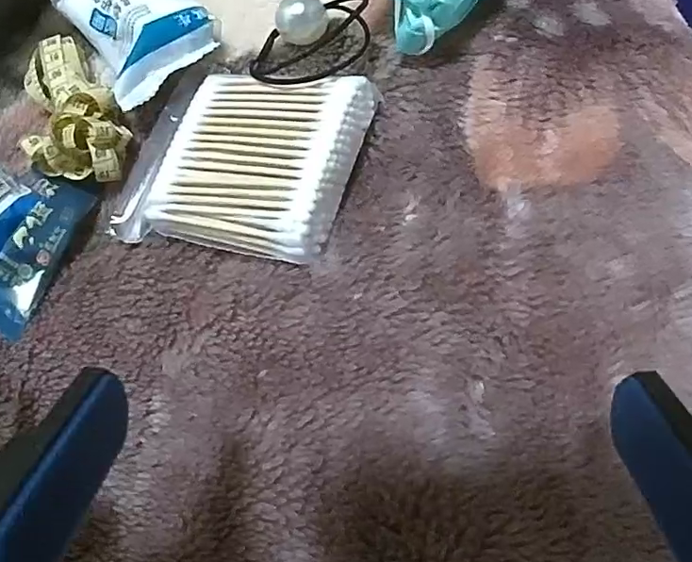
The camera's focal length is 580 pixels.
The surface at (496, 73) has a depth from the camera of 0.213 m.
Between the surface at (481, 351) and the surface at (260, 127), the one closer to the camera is the surface at (481, 351).
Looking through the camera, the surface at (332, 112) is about 0.199 m away.
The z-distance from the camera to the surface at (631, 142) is 0.195 m.
